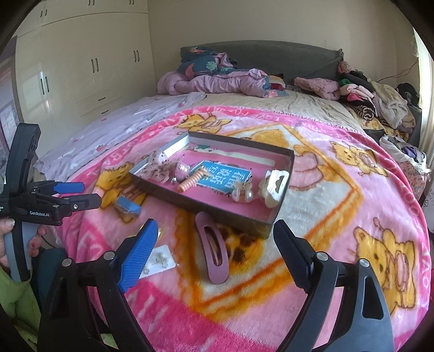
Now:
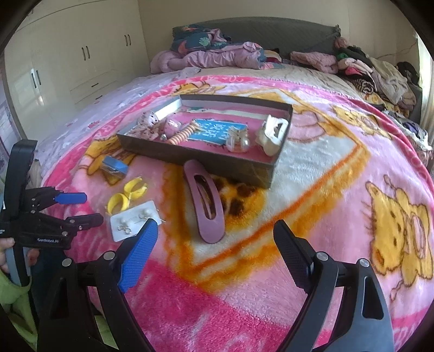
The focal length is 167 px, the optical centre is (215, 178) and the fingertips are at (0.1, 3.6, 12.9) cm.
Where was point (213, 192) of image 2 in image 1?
[220, 243]
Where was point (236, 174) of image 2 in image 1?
[239, 226]
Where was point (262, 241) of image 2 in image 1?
[258, 284]
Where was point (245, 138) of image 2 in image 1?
[249, 191]
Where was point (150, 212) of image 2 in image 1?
[165, 256]
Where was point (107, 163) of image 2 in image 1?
[121, 204]
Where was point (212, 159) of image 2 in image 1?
[219, 213]
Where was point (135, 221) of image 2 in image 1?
[152, 263]
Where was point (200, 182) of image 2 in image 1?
[209, 233]
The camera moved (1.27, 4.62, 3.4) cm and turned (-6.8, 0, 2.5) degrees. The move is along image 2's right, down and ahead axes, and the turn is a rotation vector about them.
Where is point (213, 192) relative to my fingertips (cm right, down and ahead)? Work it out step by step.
Match in image 1: (220, 243)
Lens distortion: too large to triangulate
Depth by eye ≈ 19.0 cm
Right of the camera = (x - centre x) * depth / focal length = (213 - 215) * 19.0 / 167 = -0.2 cm
Down from the camera = (y - centre y) * depth / focal length = (192 - 178) * 19.0 / 167 = 1.6 cm
From the fingertips = (right, down, depth) - fingertips = (-0.2, 1.6, 19.0) - (0.1, 3.6, 12.9) = (-0.3, -2.0, 6.1) cm
Between the fingers? no
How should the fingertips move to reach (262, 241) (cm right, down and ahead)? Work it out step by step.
Match in image 1: (258, 284)
Lens distortion: too large to triangulate
Depth by eye ≈ 15.6 cm
Right of the camera ≈ 4.8 cm
Down from the camera ≈ 6.5 cm
From the fingertips = (right, down, depth) - fingertips = (4.8, 6.5, 15.6) - (0.1, 3.6, 12.9) = (4.7, 2.9, 2.7) cm
Between the fingers? no
